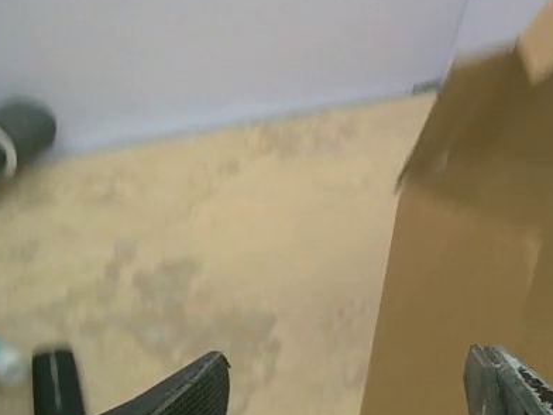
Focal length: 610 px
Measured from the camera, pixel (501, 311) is 19.4 centimetres away.
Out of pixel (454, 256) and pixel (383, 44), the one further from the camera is pixel (383, 44).
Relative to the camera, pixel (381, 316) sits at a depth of 23.5 centimetres.
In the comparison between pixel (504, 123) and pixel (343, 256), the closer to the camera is pixel (504, 123).
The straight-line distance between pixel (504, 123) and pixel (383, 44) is 61.2 centimetres.
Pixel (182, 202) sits 59.4 centimetres from the camera.
